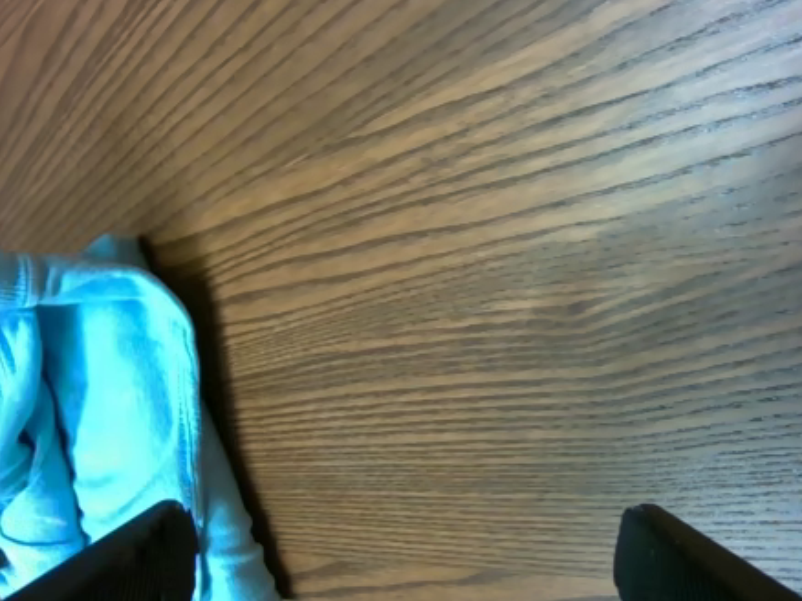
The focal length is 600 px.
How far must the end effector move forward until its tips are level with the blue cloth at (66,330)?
16.4 cm ahead.
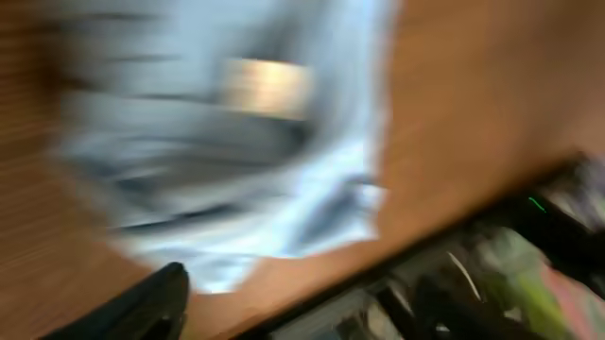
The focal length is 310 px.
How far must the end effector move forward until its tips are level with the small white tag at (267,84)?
12.1 cm ahead.
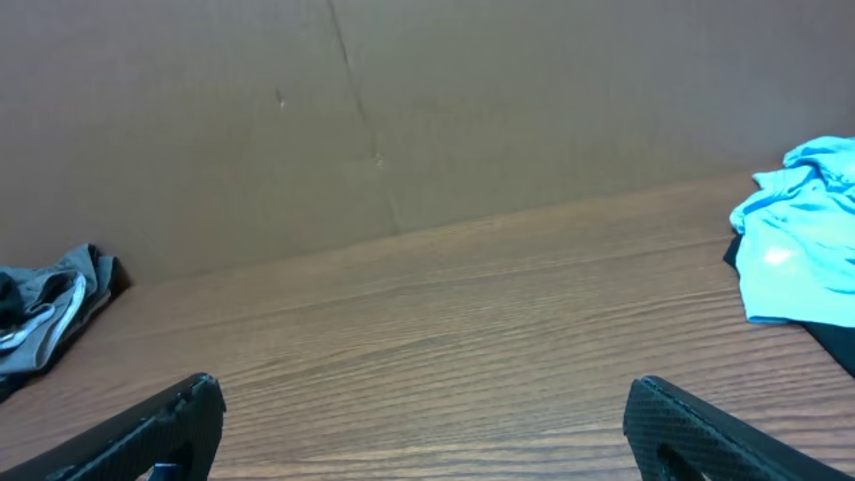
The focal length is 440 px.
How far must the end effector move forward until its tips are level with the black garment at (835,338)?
17.6 cm ahead.
